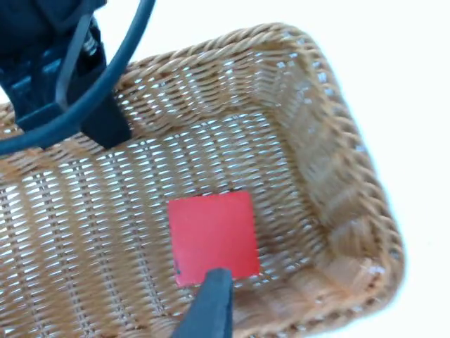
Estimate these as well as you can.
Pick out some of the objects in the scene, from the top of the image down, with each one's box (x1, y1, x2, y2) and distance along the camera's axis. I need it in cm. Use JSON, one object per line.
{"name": "brown wicker basket", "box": [0, 24, 404, 337], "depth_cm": 40.4}
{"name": "red square block", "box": [168, 192, 259, 287], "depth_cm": 25.6}

